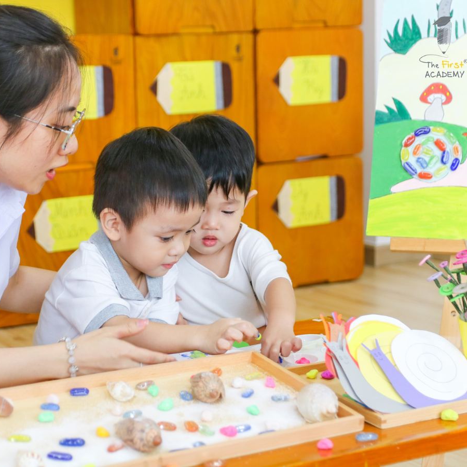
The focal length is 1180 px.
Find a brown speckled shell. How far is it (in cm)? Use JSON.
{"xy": [139, 433], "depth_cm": 147.7}
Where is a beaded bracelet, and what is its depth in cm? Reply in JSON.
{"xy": [71, 355], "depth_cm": 172.3}
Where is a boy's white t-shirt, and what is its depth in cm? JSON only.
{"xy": [100, 293], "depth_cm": 195.1}
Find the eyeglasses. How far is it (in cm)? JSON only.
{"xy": [63, 128], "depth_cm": 183.6}
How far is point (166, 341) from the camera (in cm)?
191.7
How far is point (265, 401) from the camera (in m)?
1.619
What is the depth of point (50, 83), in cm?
179.2
